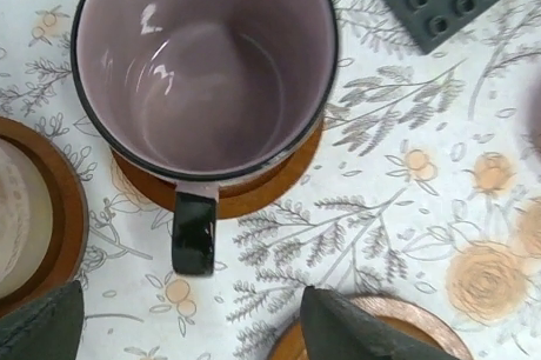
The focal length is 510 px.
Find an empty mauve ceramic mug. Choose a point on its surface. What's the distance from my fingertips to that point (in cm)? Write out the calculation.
Where the fingertips would meet: pixel (191, 301), depth ≈ 14.9 cm
Empty mauve ceramic mug: pixel (204, 61), depth ≈ 24.7 cm
Forward = object depth - fingertip depth = 24.7 - 14.9 = 9.8 cm
Right of the fingertips ≈ 0.5 cm
Down from the fingertips ≈ -10.4 cm
Distance = sqrt(forward^2 + right^2 + down^2) = sqrt(9.8^2 + 0.5^2 + (-10.4)^2) = 14.3 cm
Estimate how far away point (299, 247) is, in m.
0.259
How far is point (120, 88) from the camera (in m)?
0.218
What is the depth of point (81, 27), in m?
0.174
